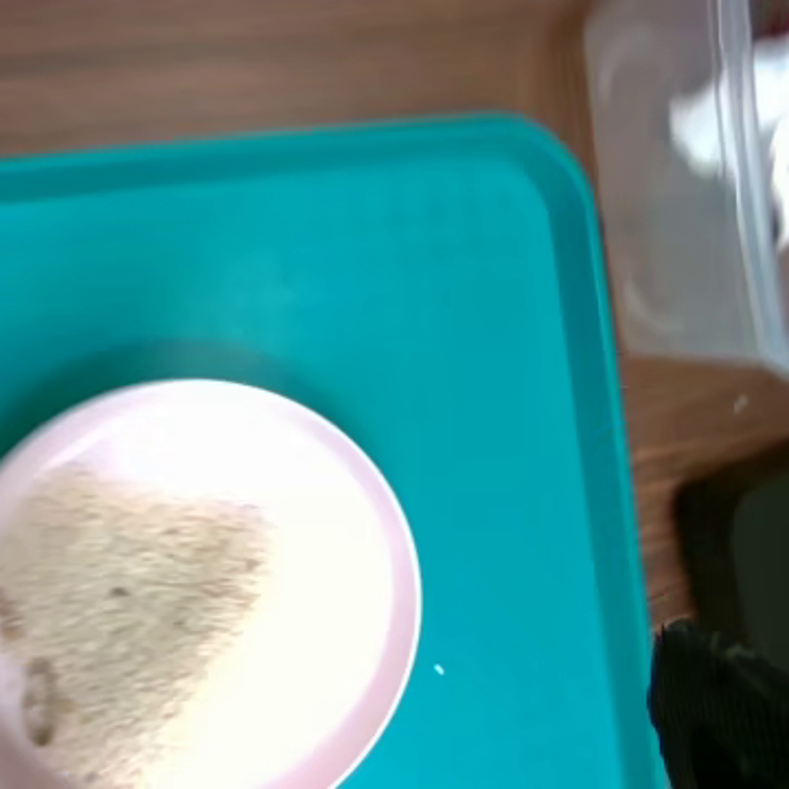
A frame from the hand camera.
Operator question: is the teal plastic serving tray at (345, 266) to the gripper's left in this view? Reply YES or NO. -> NO
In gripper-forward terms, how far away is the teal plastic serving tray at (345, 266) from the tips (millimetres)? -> 229 millimetres
